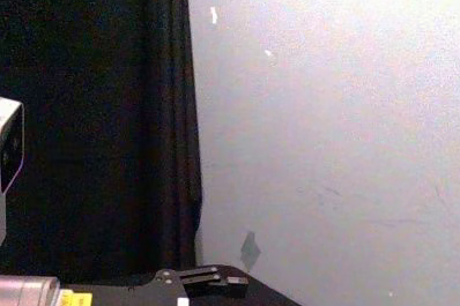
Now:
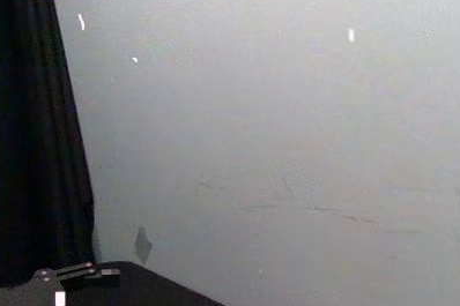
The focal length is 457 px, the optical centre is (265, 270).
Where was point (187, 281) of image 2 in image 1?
[297, 294]
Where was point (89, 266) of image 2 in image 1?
[214, 271]
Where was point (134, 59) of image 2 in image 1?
[267, 53]
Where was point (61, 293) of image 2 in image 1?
[184, 300]
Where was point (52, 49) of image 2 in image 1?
[180, 43]
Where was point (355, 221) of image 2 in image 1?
out of view
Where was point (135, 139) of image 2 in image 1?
[257, 137]
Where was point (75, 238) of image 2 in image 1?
[180, 237]
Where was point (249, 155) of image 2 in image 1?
[394, 160]
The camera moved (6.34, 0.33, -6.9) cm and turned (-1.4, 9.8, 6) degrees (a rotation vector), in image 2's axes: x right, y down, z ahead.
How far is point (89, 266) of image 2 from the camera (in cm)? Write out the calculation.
Same point in image 1: (214, 271)
Lens distortion: small
Without the rotation = (214, 271) rotated by (1.4, -9.8, -6) degrees = (132, 269)
Shift in x = 132 - 89 = 43 px
Pixels from centre = 132 - 265 = -133 px
Depth = (focal length · move right - pixels from centre · move ahead) / shift = (457 · 6.34 - (-133) · (-6.9)) / 43 = (2897.38 - 917.7) / 43 = 1979.68 / 43 = 46.0 cm
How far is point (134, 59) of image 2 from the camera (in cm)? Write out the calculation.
Same point in image 1: (267, 53)
Lens distortion: small
Without the rotation = (267, 53) rotated by (1.4, -9.8, -6) degrees = (164, 40)
Shift in x = 164 - 134 = 30 px
Pixels from centre = 164 - 265 = -101 px
Depth = (focal length · move right - pixels from centre · move ahead) / shift = (457 · 6.34 - (-101) · (-6.9)) / 30 = (2897.38 - 696.9) / 30 = 2200.48 / 30 = 73.3 cm
